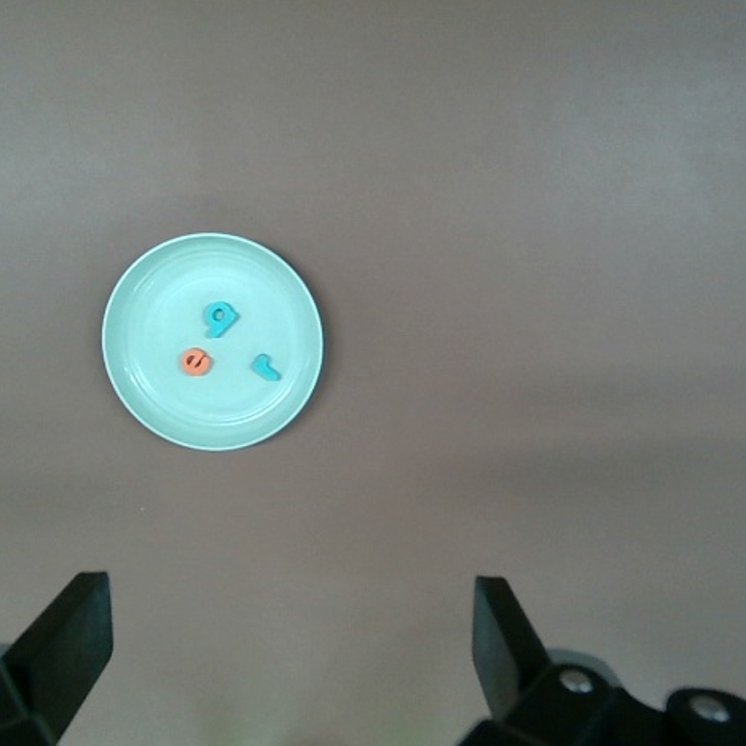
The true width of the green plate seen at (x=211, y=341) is 20 centimetres.
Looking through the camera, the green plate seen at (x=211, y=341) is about 57 centimetres away.
